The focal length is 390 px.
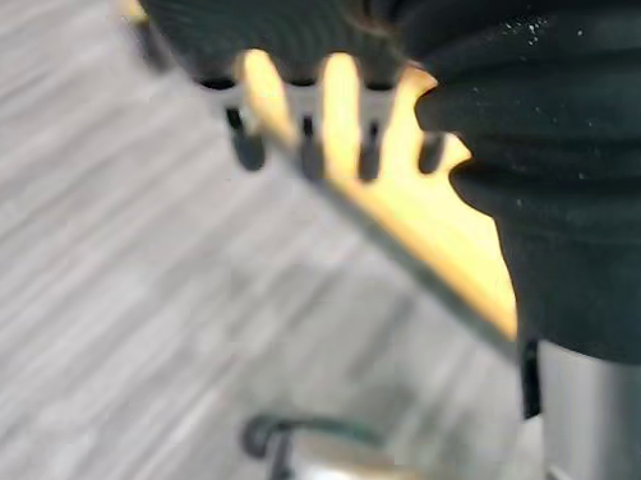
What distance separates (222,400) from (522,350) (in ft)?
1.697

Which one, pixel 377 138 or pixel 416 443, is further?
pixel 416 443

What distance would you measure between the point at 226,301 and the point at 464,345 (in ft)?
1.292

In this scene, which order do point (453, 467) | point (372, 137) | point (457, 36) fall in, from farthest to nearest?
1. point (453, 467)
2. point (372, 137)
3. point (457, 36)

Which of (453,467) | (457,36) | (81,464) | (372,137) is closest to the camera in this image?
(457,36)

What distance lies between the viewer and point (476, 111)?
0.063m

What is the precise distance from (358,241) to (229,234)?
21.8 cm

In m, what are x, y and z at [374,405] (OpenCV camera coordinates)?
(0.082, 0.248, 0.568)

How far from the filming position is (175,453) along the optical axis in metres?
0.484

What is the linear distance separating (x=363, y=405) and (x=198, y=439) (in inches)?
9.19

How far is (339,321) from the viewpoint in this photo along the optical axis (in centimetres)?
60.5

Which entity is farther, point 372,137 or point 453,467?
point 453,467

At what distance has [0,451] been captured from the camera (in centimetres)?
44.0

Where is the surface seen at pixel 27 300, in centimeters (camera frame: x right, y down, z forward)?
(-38.9, 8.1, 51.4)

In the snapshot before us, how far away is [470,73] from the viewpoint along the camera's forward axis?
0.209ft

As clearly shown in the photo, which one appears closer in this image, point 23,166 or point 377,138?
point 377,138

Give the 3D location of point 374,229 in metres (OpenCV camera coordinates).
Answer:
(0.097, -0.019, 0.685)

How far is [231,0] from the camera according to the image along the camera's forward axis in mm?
80

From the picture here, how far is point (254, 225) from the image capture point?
63.5 centimetres

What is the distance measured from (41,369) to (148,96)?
1.513 feet

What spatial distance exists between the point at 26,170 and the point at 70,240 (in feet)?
0.442

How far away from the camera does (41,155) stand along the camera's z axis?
60.3cm

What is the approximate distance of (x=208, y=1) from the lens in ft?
0.263
